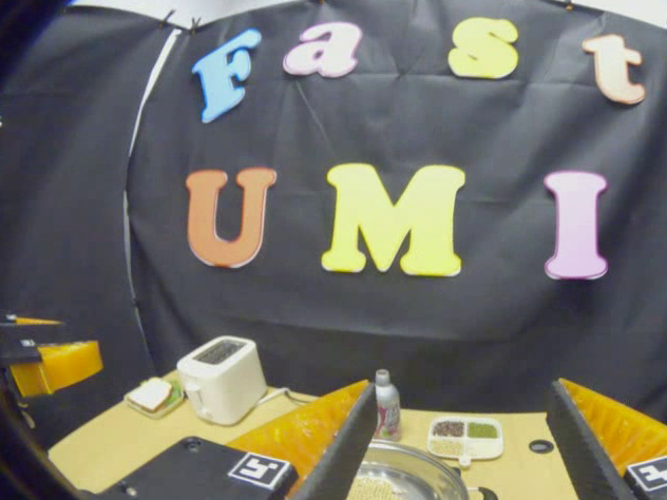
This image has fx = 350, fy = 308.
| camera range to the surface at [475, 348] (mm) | 776 |
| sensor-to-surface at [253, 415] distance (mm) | 770 |
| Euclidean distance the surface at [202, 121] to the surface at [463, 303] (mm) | 1075 |
